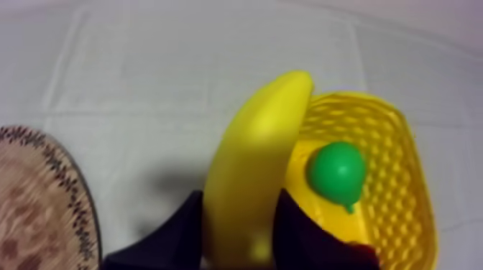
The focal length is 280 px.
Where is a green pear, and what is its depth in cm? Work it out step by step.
Pixel: (336, 171)
Edge pixels: (324, 197), (355, 146)
Apparent size = √((355 − 324)² + (197 − 146)²) = 60 px
Physical size ≈ 6.7 cm
Depth = focal length × physical size ÷ apparent size = 280 × 6.7 ÷ 60 = 31.3 cm
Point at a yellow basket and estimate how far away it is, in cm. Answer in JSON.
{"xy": [395, 187], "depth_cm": 28.3}
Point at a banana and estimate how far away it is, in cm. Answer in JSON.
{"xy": [259, 143], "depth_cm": 10.5}
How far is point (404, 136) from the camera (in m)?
0.266
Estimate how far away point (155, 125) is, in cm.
32.9
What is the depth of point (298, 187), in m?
0.329
